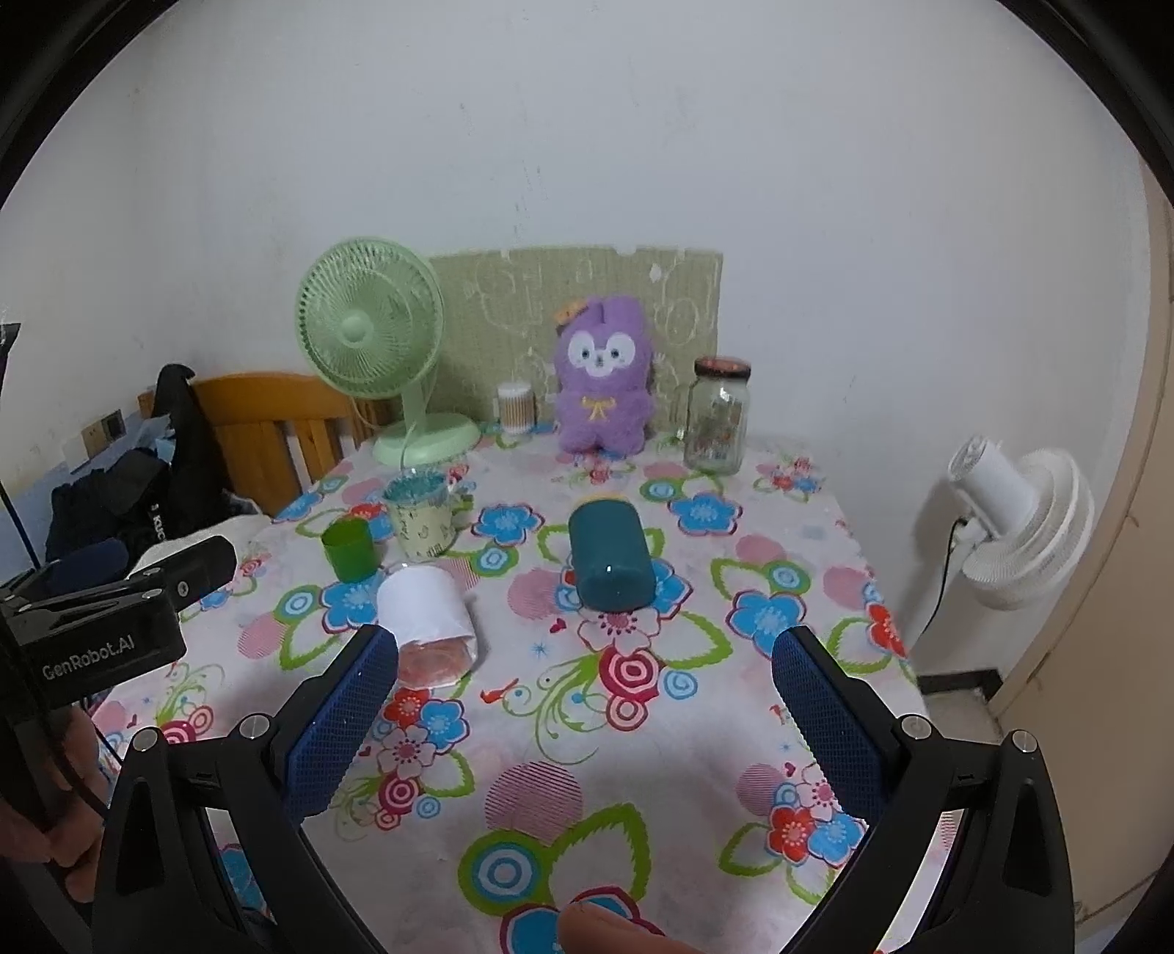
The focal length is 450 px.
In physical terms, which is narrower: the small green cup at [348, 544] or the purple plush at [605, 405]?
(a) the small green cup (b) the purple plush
a
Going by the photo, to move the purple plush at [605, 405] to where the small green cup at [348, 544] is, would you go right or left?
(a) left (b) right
a
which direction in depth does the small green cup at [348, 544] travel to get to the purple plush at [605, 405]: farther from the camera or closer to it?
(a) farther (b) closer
a
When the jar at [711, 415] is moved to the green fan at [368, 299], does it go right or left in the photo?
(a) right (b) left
b
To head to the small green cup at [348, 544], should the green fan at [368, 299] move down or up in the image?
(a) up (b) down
b
